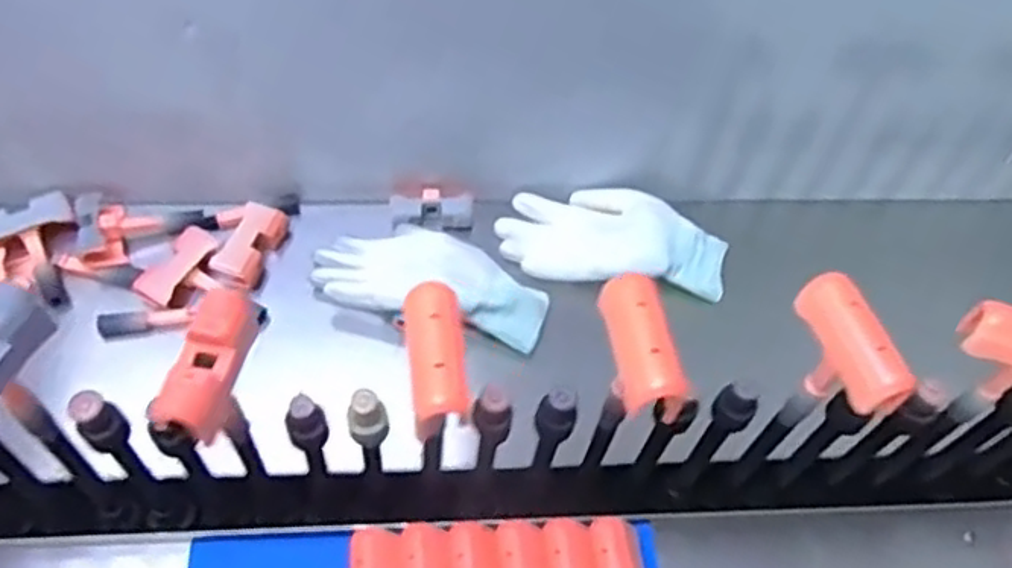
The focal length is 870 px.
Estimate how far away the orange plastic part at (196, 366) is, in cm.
44.5
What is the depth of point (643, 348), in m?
0.451
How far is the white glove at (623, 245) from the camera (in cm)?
78.0
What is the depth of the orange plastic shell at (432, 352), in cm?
44.7
